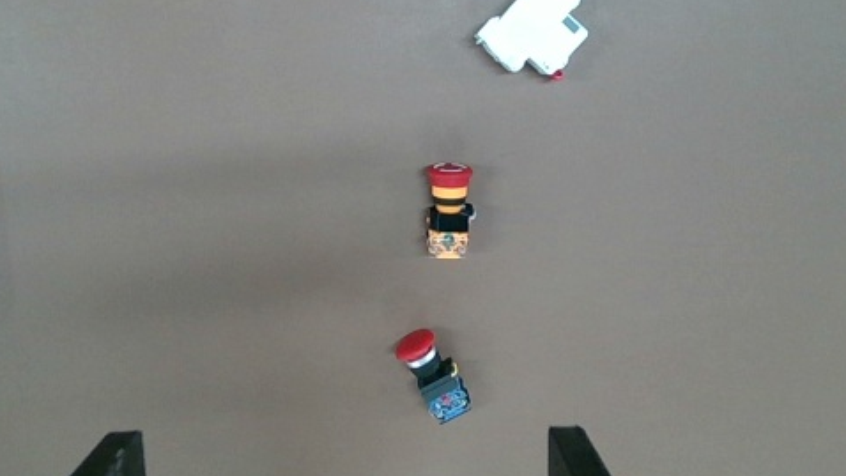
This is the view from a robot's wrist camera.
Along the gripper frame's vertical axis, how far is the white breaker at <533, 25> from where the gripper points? 14.5 centimeters up
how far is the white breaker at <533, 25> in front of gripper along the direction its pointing 38.2 centimeters
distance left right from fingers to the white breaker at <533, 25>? 12.3 centimeters to the right
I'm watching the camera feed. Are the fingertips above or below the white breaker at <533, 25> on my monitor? below
